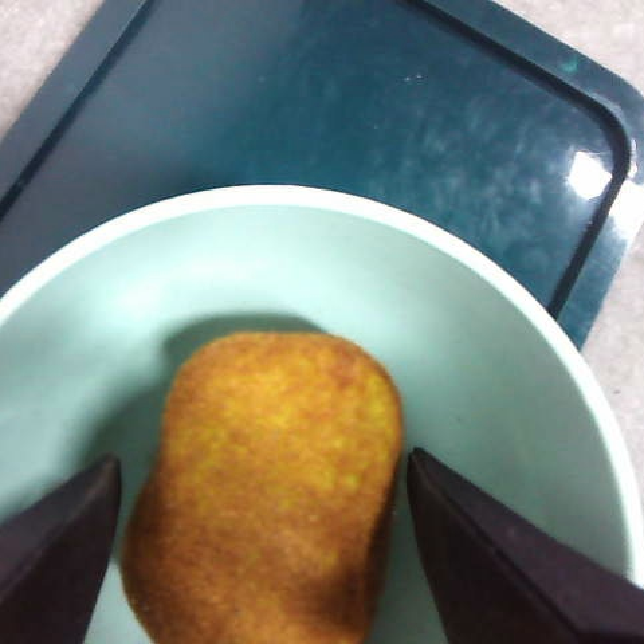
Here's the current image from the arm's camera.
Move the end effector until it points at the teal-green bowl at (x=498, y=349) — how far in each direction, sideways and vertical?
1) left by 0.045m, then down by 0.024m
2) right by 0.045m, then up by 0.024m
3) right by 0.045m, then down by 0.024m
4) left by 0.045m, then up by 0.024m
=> 2
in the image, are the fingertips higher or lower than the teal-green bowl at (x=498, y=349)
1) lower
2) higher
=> 1
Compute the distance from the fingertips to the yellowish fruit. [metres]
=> 0.011m.
